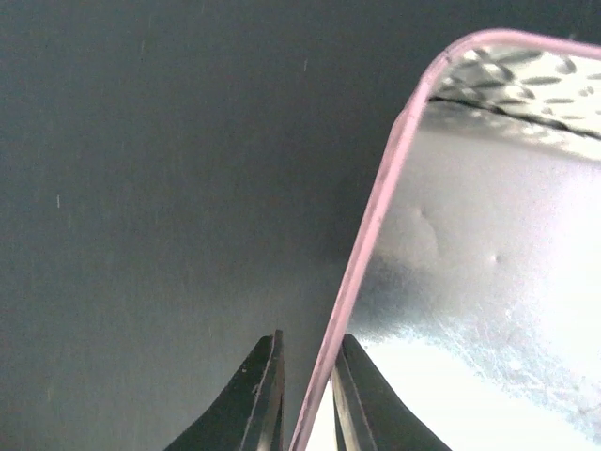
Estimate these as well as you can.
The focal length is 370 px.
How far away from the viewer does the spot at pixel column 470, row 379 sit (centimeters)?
About 11.3 centimeters.

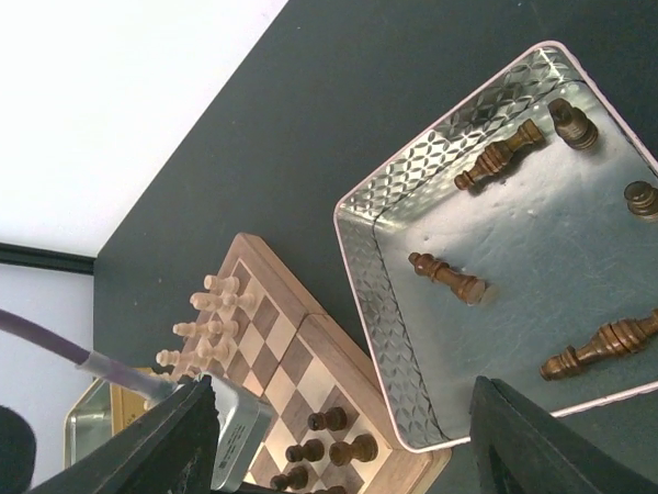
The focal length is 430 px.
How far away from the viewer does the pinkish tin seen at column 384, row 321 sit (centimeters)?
About 28.8 centimeters.

